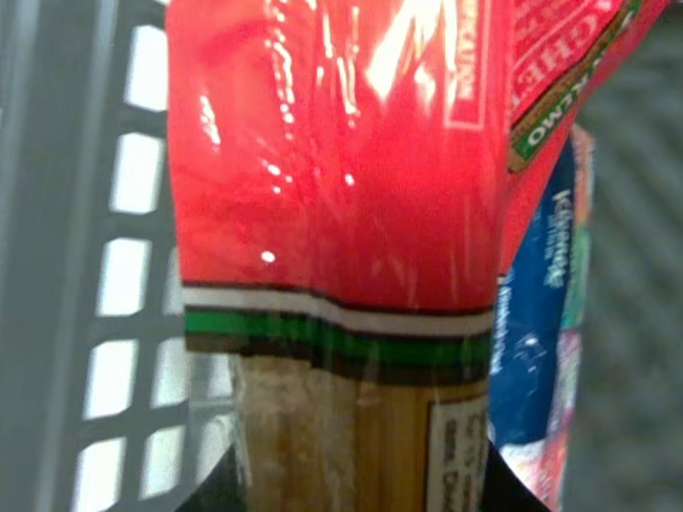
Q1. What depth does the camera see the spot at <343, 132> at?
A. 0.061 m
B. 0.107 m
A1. A.

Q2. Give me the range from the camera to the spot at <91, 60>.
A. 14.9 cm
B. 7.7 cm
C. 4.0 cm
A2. A.

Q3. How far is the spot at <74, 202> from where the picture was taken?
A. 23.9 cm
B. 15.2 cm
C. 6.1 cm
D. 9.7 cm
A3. B.

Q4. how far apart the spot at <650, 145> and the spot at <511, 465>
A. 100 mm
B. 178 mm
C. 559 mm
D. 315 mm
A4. B.

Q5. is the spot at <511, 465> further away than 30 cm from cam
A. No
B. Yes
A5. A.

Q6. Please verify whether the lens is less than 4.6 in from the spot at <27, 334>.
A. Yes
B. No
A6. B.

